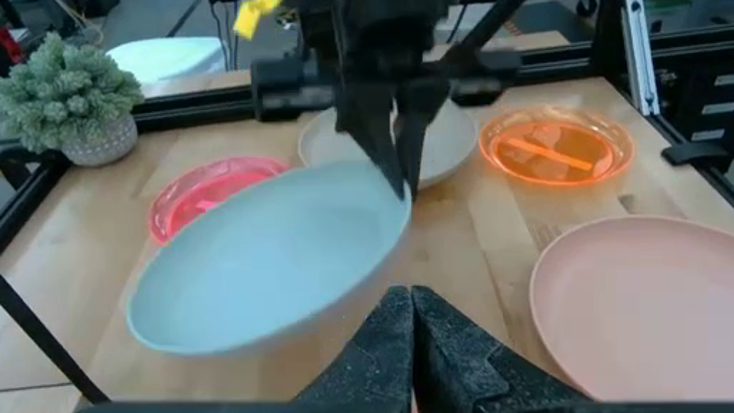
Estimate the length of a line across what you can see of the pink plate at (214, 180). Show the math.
Physical size ≈ 14.2 cm
Edge pixels: (148, 224), (259, 157)
Apparent size = sqrt((259 - 148)^2 + (224 - 157)^2) = 130 px
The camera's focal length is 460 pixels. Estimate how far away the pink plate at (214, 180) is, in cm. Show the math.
Distance from the camera = focal length * physical size / apparent size = 460 * 14.2 / 130 = 50.2 cm
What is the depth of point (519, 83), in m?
0.618
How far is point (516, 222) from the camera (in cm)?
42.4
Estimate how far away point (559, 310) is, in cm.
33.9
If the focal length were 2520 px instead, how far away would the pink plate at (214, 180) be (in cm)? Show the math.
Distance from the camera = focal length * physical size / apparent size = 2520 * 14.2 / 130 = 275.3 cm
